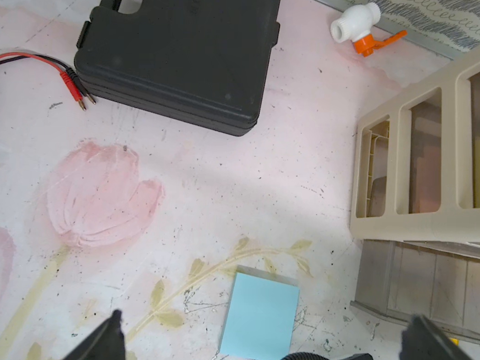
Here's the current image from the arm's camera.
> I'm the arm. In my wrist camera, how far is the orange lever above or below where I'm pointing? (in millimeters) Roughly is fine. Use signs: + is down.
-23
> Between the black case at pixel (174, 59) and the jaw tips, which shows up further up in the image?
the black case at pixel (174, 59)
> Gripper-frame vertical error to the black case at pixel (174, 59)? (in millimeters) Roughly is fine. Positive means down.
-32
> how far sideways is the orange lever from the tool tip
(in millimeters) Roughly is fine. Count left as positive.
-146
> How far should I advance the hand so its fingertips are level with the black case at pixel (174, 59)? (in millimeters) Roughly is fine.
260
